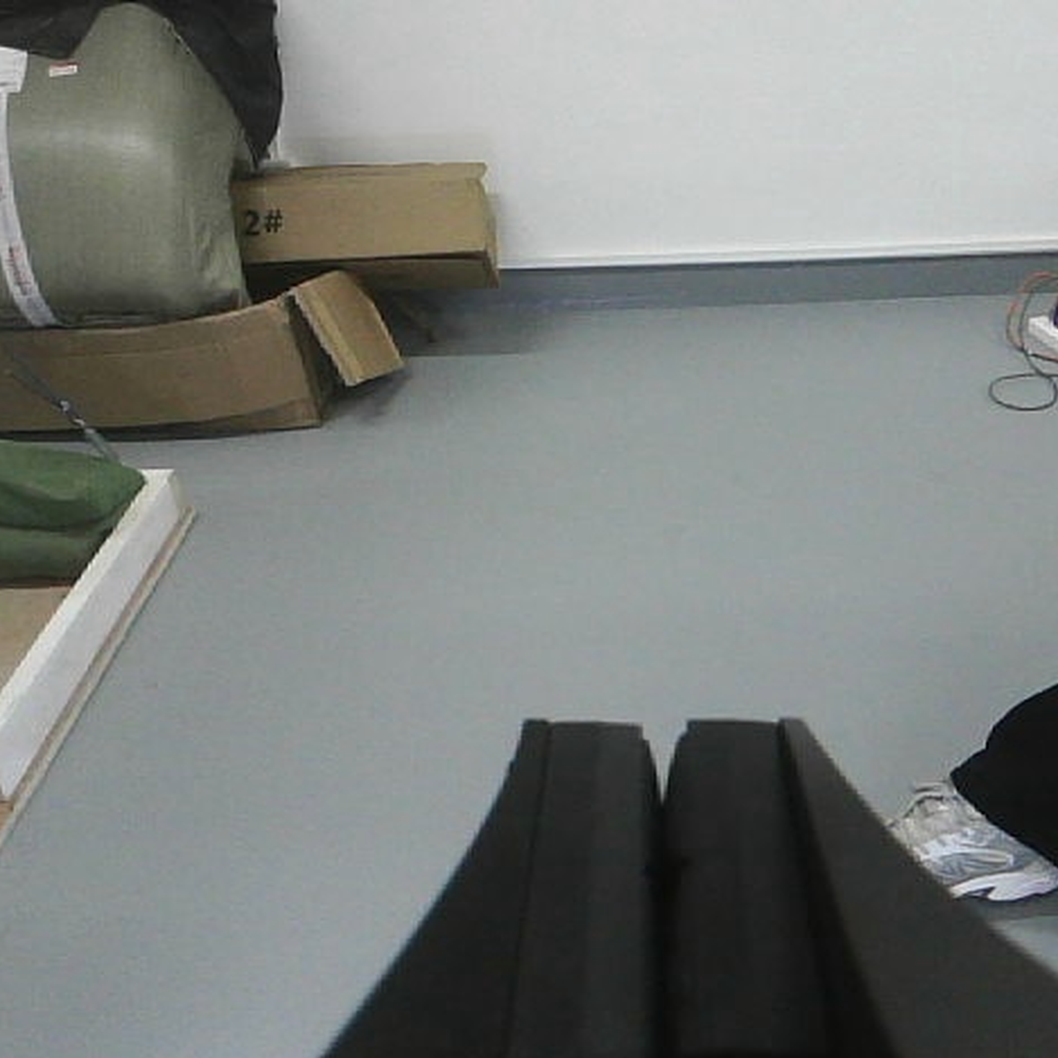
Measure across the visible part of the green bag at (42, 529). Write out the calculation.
Physical size: about 19.5 cm
Edge pixels: (42, 447), (42, 578)
Apparent size = 578 - 447 = 131 px
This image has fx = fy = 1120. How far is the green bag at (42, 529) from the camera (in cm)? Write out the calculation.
Distance from the camera = focal length * physical size / apparent size = 1120 * 19.5 / 131 = 166.7 cm
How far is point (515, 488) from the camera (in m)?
1.930
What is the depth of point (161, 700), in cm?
148.7
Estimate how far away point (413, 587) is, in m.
1.693
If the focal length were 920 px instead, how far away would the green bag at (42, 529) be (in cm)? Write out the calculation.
Distance from the camera = focal length * physical size / apparent size = 920 * 19.5 / 131 = 136.9 cm
